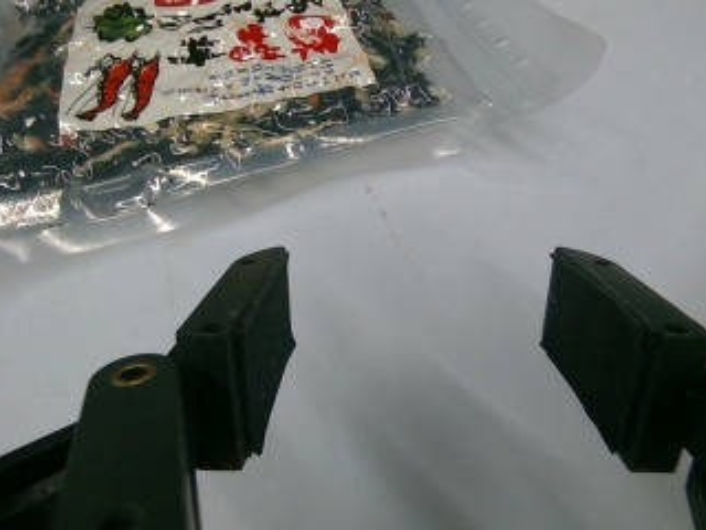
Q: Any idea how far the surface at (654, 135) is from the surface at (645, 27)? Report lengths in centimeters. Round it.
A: 8
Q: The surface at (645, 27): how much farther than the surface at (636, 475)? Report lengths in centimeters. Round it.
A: 11
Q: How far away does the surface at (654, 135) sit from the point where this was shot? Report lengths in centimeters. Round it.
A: 18
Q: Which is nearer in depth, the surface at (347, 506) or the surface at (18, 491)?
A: surface at (18, 491)
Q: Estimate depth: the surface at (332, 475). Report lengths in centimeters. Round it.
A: 12
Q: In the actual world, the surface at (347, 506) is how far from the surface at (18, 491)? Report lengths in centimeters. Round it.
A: 7
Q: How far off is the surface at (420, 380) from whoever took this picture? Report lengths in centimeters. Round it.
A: 13
